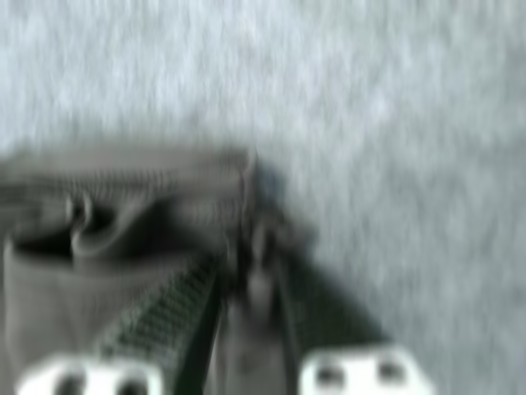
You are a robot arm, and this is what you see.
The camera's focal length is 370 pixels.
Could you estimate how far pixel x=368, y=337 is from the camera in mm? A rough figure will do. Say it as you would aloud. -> Eighty-eight millimetres
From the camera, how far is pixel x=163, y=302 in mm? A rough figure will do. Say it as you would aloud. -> One hundred millimetres
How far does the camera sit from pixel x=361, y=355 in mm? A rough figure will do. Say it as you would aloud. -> Seventy-eight millimetres
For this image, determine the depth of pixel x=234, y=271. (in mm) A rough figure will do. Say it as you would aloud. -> One hundred twenty-three millimetres
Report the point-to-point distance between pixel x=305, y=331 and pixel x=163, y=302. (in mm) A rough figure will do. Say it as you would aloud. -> Thirty-eight millimetres
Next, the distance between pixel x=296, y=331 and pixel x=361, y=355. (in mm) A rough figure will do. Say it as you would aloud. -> Seventeen millimetres
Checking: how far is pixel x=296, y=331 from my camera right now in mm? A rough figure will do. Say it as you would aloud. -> Ninety millimetres
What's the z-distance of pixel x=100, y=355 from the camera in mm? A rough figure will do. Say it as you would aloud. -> Eighty-three millimetres
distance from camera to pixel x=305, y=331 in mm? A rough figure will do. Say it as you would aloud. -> Ninety millimetres
